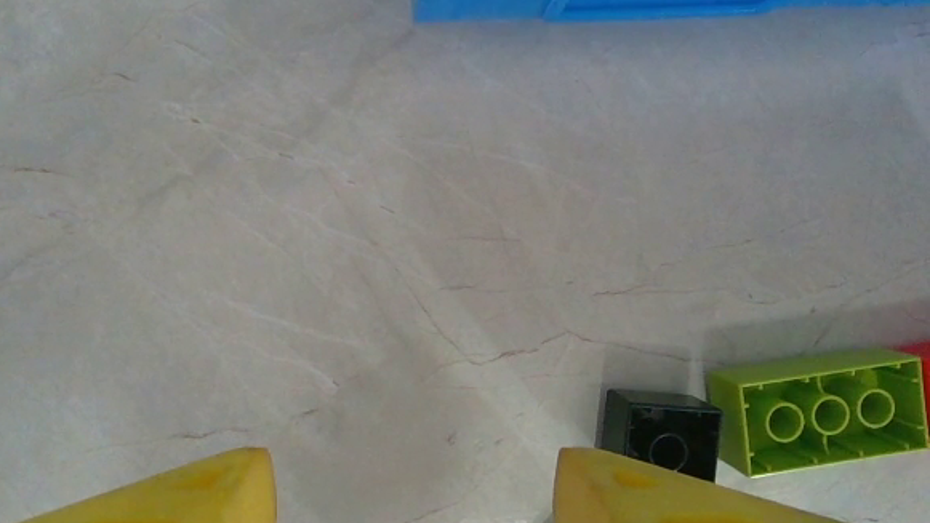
Query: Would a robot that believes the green lego at 818,411 is further left than the black lego at 658,432 in this view be mistaken?
Result: Yes
Query: If a robot that mixes up left and right were told to grab the one on the left in this view, which of the black lego at 658,432 or the green lego at 818,411 would it grab?
Result: The green lego
